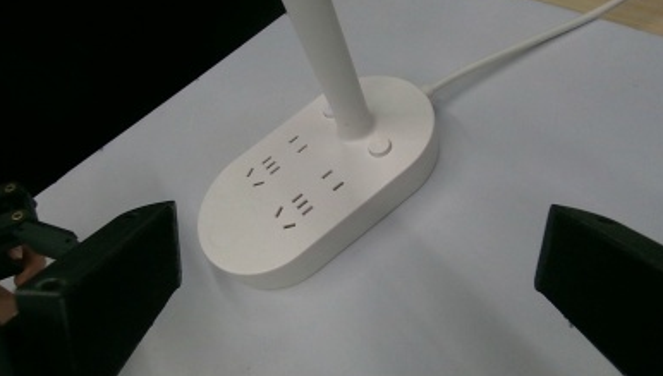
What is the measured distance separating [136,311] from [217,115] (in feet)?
1.032

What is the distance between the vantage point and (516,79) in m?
0.273

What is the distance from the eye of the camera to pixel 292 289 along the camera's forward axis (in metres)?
0.240

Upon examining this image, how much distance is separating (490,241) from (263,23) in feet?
1.388

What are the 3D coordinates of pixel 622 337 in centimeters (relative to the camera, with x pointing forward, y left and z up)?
(7.3, -5.5, -2.9)

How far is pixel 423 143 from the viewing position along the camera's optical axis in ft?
0.758

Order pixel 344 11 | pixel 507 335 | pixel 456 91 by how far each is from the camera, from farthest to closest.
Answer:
pixel 344 11 > pixel 456 91 > pixel 507 335

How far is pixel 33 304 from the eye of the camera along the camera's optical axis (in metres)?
0.056

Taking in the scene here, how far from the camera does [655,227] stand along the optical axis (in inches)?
7.66

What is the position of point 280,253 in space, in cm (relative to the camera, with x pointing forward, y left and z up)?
(22.1, 3.0, -3.9)

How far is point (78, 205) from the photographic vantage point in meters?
0.359

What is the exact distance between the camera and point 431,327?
20.2 centimetres

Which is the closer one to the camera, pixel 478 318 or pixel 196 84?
pixel 478 318

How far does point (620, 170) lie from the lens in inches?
8.47

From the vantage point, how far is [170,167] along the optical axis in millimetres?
344

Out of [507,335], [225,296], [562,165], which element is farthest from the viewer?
[225,296]

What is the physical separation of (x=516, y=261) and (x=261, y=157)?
17.5 cm

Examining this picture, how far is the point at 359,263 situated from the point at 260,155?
0.105 metres

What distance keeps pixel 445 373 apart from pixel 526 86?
0.199m

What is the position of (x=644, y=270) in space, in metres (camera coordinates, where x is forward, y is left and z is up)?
(0.067, -0.055, -0.014)

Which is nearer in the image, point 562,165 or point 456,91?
point 562,165

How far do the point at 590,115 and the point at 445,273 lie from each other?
138 millimetres

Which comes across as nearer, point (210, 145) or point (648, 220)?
point (648, 220)
